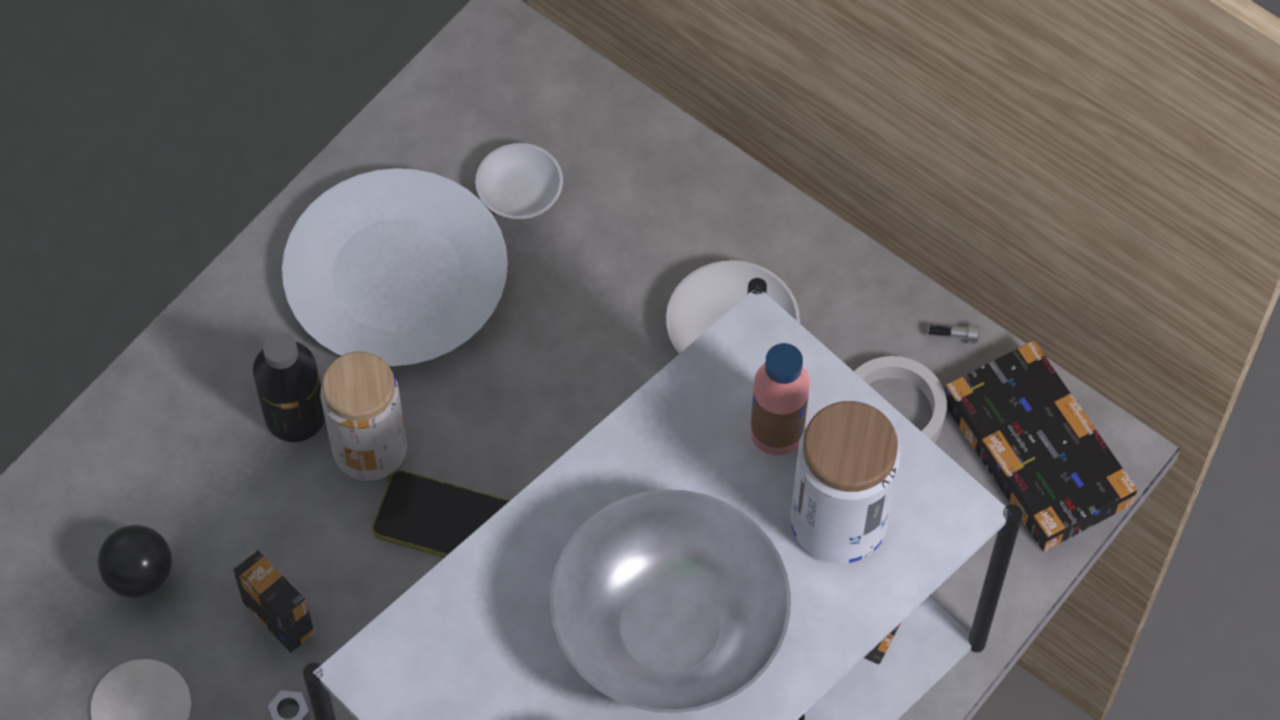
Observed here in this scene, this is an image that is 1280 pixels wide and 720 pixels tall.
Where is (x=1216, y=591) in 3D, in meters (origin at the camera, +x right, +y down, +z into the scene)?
(0.708, 0.284, 3.658)

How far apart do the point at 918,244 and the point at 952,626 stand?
45.7 centimetres

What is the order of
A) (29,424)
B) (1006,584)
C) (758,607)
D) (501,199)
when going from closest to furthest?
(758,607) → (1006,584) → (501,199) → (29,424)

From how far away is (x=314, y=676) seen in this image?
2374 mm

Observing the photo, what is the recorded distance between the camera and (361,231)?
9.473 ft

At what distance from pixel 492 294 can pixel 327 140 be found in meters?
1.166

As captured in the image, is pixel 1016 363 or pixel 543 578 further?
pixel 1016 363

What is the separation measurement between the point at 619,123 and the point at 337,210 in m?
0.294

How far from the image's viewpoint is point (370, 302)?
2.852 meters

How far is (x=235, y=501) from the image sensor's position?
9.060 feet

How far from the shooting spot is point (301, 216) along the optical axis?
2874 mm

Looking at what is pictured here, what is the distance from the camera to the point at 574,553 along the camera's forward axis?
237.1cm

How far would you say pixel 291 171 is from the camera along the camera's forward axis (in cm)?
392.7

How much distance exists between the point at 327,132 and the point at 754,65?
114.9 cm

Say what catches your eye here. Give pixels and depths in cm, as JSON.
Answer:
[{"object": "bottle", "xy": [780, 400], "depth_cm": 237.8}, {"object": "bolt", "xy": [956, 332], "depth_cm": 282.7}]

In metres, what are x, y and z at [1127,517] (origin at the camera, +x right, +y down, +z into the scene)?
(0.453, 0.146, 2.767)

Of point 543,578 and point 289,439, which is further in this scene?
point 289,439

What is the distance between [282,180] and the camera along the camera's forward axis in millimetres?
3921
